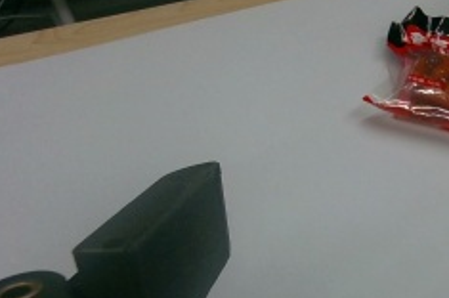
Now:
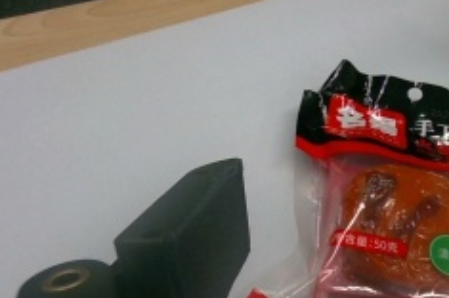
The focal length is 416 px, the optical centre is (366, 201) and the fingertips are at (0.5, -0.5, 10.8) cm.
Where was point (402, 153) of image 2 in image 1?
[448, 53]
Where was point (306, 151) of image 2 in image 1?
[393, 50]
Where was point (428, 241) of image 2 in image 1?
out of view
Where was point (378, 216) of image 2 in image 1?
[430, 71]
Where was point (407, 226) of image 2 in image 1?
[446, 76]
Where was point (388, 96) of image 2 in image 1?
[443, 27]
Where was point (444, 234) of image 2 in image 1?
out of view
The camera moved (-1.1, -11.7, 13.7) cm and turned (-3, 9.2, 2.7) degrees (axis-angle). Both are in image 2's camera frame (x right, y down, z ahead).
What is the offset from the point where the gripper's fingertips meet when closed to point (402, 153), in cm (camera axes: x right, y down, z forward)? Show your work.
Match in image 1: (448, 53)
Lens distortion: small
With the camera's turn undone = (448, 53) rotated by (3, -9.2, -2.7) degrees = (374, 29)
Disparity in y = 29 - 153 = -124 px
Pixels from centre = 29 - 201 = -172 px
Depth = (focal length * move down - pixels from centre * move ahead) / disparity = (416 * (-11.7) - (-172) * 13.7) / (-124) = (-4867.2 - (-2356.4)) / (-124) = -2510.8 / (-124) = 20.2 cm
Right of the camera = (x - centre x) * depth / focal length = (402 - 366) * 20.2 / 416 = 1.7 cm
Down from the camera = (y - centre y) * depth / focal length = (153 - 201) * 20.2 / 416 = -2.3 cm
From the fingertips = (right, down, depth) - fingertips = (1.7, -2.3, 20.2) - (0.5, -0.5, 10.8) = (1.2, -1.8, 9.4) cm
Would closing now pinch that exact spot? no
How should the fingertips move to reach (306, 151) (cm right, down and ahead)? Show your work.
Match in image 1: (393, 50)
Lens distortion: small
With the camera's turn undone = (393, 50) rotated by (3, -9.2, -2.7) degrees = (318, 25)
Disparity in y = 25 - 151 = -126 px
Pixels from centre = 25 - 201 = -176 px
Depth = (focal length * move down - pixels from centre * move ahead) / disparity = (416 * (-11.7) - (-176) * 13.7) / (-126) = (-4867.2 - (-2411.2)) / (-126) = -2456 / (-126) = 19.5 cm
Right of the camera = (x - centre x) * depth / focal length = (306 - 366) * 19.5 / 416 = -2.8 cm
Down from the camera = (y - centre y) * depth / focal length = (151 - 201) * 19.5 / 416 = -2.3 cm
From the fingertips = (right, down, depth) - fingertips = (-2.8, -2.3, 19.5) - (0.5, -0.5, 10.8) = (-3.3, -1.8, 8.7) cm
Would closing now pinch that exact spot? no
